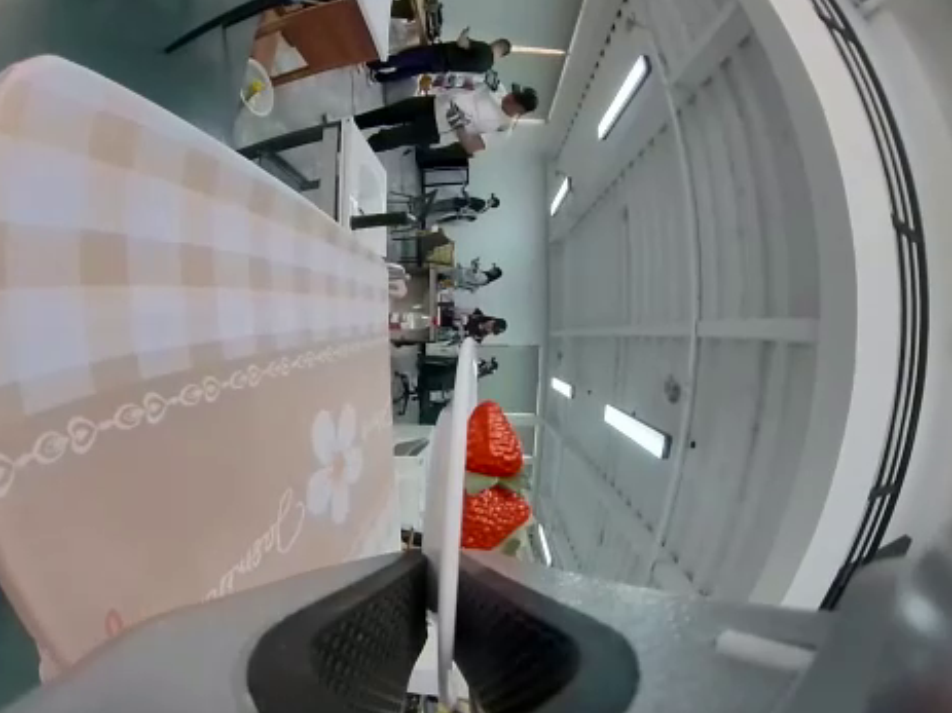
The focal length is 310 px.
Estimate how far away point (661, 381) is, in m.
2.554
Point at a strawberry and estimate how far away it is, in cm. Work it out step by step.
Location: (486, 467)
Opposite edges: (494, 401), (494, 477)
Span in the image = 477 − 401 = 76 px
Physical span ≈ 3.5 cm
Distance from the camera = focal length × physical span / span in the image = 310 × 3.5 / 76 = 14.3 cm
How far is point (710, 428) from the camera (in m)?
1.857
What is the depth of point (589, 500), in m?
4.091
